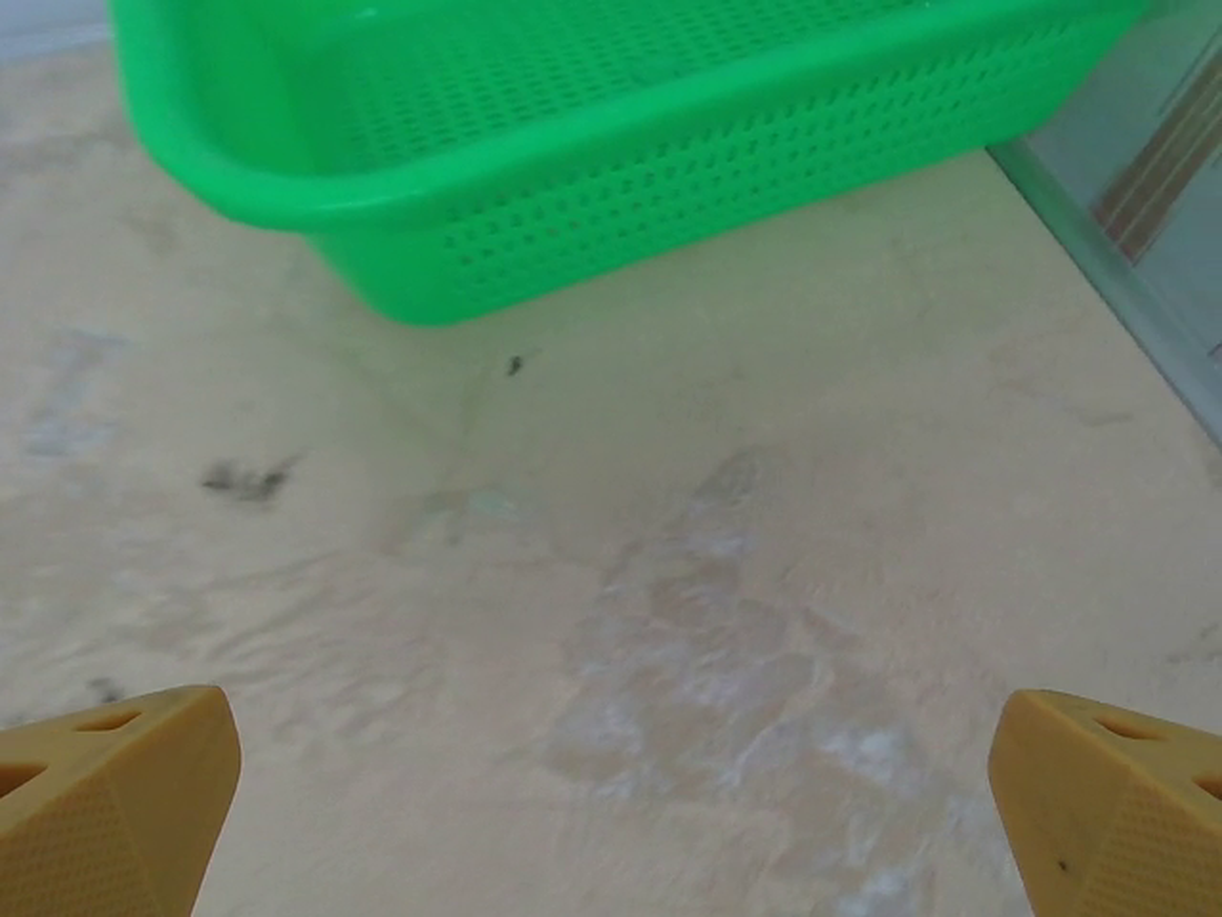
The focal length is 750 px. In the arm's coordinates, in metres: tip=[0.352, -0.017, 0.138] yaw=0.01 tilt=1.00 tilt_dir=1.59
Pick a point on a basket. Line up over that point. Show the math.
Basket: at (478, 153)
Where the gripper would land: (621, 814)
Offset right in the image ≈ -0.034 m
Offset up in the image ≈ 0.139 m
Image right, in the arm's axes = (cos(yaw), sin(yaw)) = (cos(0.01), sin(0.01)) = (1.000, 0.010)
Image up, in the arm's axes = (-sin(yaw), cos(yaw)) = (-0.010, 1.000)
Move = offset right × image right + offset up × image up = -0.034 × (1.000, 0.010) + 0.139 × (-0.010, 1.000) = (-0.035, 0.139) m
New position = tip + move = (0.352, -0.017) + (-0.035, 0.139) = (0.317, 0.122) m
Distance to move = √((-0.035)² + 0.139²) = 0.143 m
Already lined up (within 0.02 m)? 0.143 ≥ 0.02, so no
